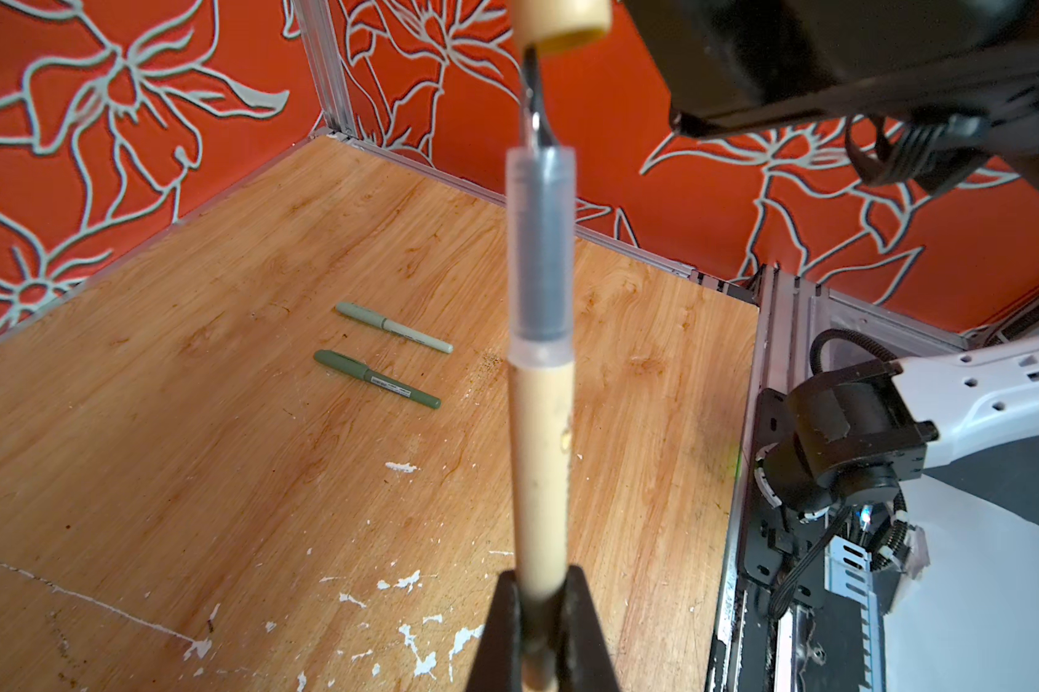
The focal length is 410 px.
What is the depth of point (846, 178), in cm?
48.8
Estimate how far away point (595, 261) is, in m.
0.568
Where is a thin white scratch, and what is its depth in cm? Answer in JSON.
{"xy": [198, 646], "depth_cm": 29.4}
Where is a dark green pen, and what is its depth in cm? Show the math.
Location: (333, 359)
Endpoints: (315, 352), (439, 403)
Size in the image = sqrt((439 - 315)^2 + (403 - 352)^2) = 134 px
Real size: about 14.3 cm
Distance from the camera = focal length * real size / size in the image = 410 * 14.3 / 134 = 43.8 cm
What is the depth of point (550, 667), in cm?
8.7
